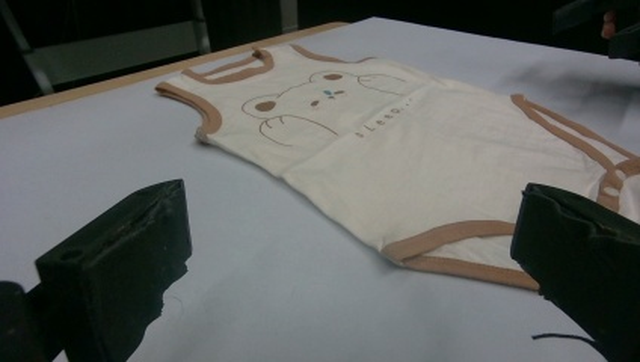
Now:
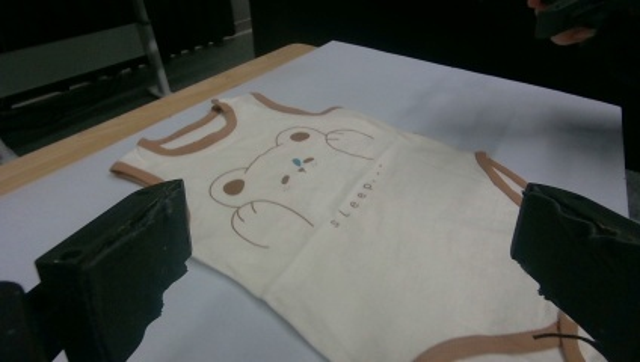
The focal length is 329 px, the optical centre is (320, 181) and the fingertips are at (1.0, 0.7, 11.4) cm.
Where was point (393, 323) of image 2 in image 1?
[409, 204]
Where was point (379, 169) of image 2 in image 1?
[409, 102]
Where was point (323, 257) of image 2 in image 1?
[344, 155]
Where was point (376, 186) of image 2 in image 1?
[404, 112]
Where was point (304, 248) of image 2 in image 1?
[326, 148]
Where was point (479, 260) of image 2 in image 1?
[506, 167]
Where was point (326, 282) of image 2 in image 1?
[345, 172]
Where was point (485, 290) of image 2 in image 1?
[510, 189]
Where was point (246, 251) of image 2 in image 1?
[271, 146]
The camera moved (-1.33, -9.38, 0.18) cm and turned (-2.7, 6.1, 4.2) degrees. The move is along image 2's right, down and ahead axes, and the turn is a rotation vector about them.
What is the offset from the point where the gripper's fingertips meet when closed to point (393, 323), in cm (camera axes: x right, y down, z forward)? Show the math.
Same point in image 1: (409, 204)
Lens distortion: small
With the camera's turn undone = (409, 204) rotated by (2.7, -6.1, -4.2) degrees = (373, 183)
Parallax in y = 183 − 323 = -140 px
Pixels from centre = 183 − 181 = 2 px
Depth = (focal length × move down − pixels from centre × move ahead) ÷ parallax = (329 × (-9.38) − 2 × 0.18) ÷ (-140) = (-3086.02 − 0.36) ÷ (-140) = -3086.38 ÷ (-140) = 22.0 cm
Right of the camera = (x − centre x) × depth ÷ focal length = (393 − 320) × 22.0 ÷ 329 = 4.9 cm
Down from the camera = (y − centre y) × depth ÷ focal length = (323 − 181) × 22.0 ÷ 329 = 9.5 cm
From the fingertips = (right, down, depth) − fingertips = (4.9, 9.5, 22.0) − (1.0, 0.7, 11.4) = (3.9, 8.8, 10.6) cm
Between the fingers? no
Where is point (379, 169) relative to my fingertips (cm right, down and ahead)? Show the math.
Same point in image 1: (409, 102)
Lens distortion: small
With the camera's turn undone = (409, 102) rotated by (2.7, -6.1, -4.2) degrees = (367, 82)
Parallax in y = 82 − 169 = -87 px
Pixels from centre = 82 − 181 = -99 px
Depth = (focal length × move down − pixels from centre × move ahead) ÷ parallax = (329 × (-9.38) − (-99) × 0.18) ÷ (-87) = (-3086.02 − (-17.82)) ÷ (-87) = -3068.2 ÷ (-87) = 35.3 cm
Right of the camera = (x − centre x) × depth ÷ focal length = (379 − 320) × 35.3 ÷ 329 = 6.3 cm
Down from the camera = (y − centre y) × depth ÷ focal length = (169 − 181) × 35.3 ÷ 329 = -1.3 cm
From the fingertips = (right, down, depth) − fingertips = (6.3, -1.3, 35.3) − (1.0, 0.7, 11.4) = (5.3, -2.0, 23.9) cm
Between the fingers? no
